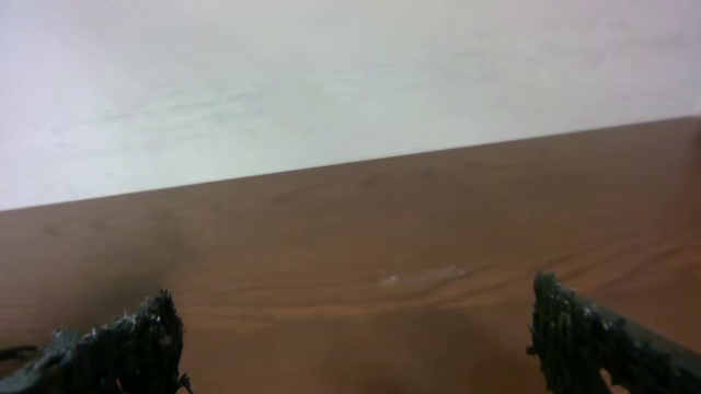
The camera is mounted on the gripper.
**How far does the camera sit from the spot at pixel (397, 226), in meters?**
about 0.437 m

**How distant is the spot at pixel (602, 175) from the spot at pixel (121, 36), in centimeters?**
about 71.2 cm

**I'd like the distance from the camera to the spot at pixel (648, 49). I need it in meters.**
about 0.539 m

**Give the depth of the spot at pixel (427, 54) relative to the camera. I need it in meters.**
about 0.540 m

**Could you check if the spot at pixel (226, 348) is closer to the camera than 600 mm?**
yes

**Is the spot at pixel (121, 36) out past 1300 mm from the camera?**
no

